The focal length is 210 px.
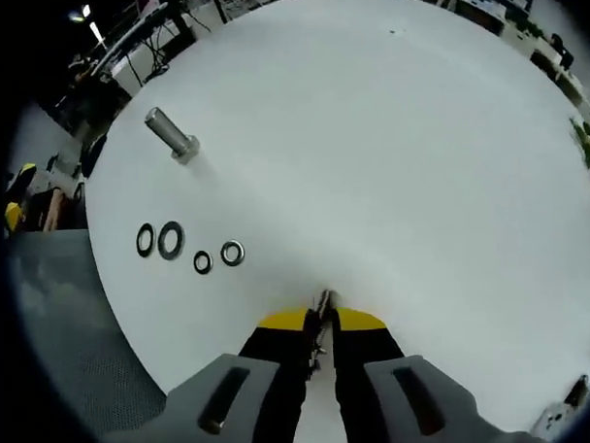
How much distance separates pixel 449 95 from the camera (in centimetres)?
14.7

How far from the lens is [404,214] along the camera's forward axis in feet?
0.42

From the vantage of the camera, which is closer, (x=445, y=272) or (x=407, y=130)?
(x=445, y=272)

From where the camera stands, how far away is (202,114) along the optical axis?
0.21 metres

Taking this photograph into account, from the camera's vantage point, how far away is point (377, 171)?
0.14 m

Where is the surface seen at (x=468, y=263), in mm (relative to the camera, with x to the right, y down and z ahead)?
(124, 32, 108)

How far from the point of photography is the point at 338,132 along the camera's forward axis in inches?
6.19

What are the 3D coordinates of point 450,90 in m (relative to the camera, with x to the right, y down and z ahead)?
(0.175, -0.151, 0.149)

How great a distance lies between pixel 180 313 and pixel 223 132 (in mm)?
172

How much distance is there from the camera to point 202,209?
0.16 metres

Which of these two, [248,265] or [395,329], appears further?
[248,265]

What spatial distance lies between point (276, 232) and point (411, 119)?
0.505 feet

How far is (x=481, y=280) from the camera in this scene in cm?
10.1

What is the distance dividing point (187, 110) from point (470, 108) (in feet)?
1.14

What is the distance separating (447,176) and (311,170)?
0.11 metres

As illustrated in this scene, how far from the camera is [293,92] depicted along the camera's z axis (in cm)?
18.3

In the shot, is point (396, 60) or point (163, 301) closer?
point (163, 301)
